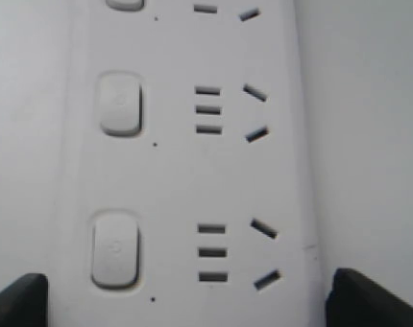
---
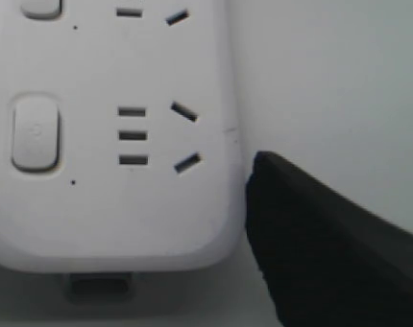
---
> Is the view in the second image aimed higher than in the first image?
no
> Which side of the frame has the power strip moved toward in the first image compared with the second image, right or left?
right
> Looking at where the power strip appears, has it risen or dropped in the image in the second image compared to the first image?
risen
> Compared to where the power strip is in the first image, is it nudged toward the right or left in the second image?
left
